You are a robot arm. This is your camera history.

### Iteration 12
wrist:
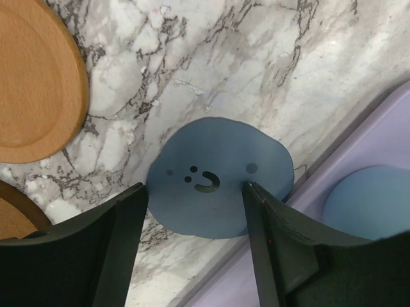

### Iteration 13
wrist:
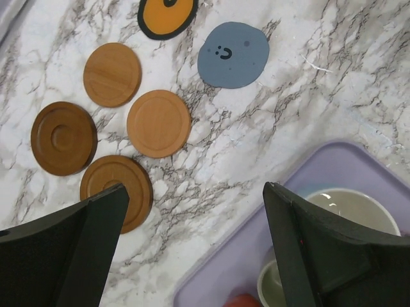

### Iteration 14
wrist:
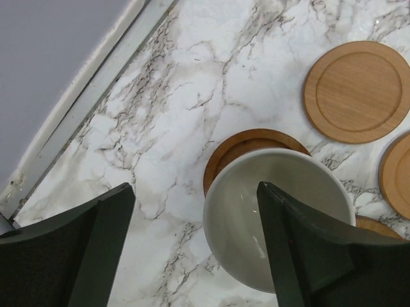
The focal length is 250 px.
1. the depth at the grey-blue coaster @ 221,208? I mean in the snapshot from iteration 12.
That's 159 mm.
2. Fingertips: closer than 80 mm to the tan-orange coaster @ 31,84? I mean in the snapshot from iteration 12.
No.
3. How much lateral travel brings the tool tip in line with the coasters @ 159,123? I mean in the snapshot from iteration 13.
55 mm left.
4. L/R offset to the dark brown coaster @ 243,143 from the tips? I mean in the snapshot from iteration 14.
I'd say 43 mm right.
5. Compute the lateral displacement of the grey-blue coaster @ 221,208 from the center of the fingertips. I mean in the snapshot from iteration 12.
Something like 16 mm right.
